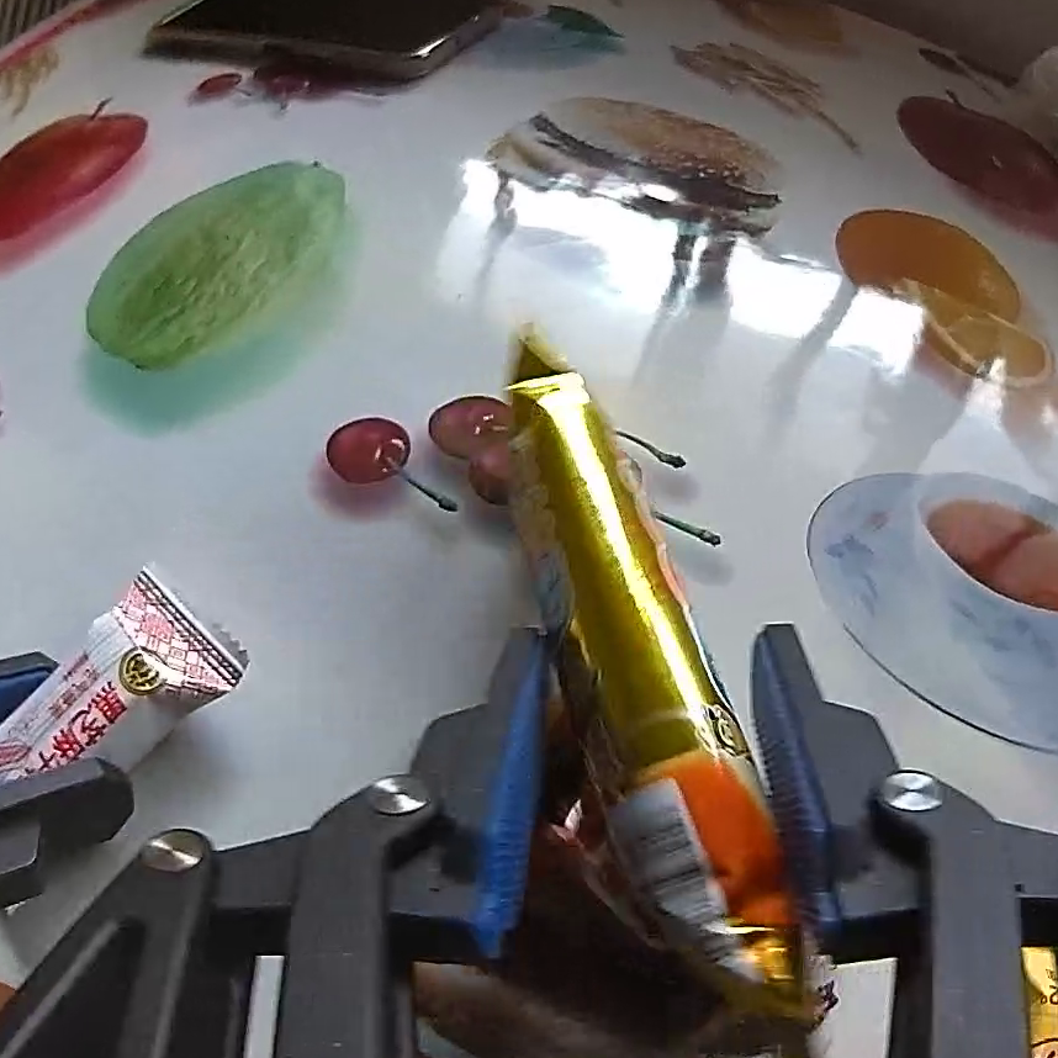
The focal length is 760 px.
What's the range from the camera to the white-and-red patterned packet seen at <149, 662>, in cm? 10.9 centimetres
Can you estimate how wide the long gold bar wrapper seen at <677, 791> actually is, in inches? 0.9 inches
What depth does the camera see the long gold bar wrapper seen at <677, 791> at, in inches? 3.5 inches
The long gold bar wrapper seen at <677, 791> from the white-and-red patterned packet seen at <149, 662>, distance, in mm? 93 millimetres
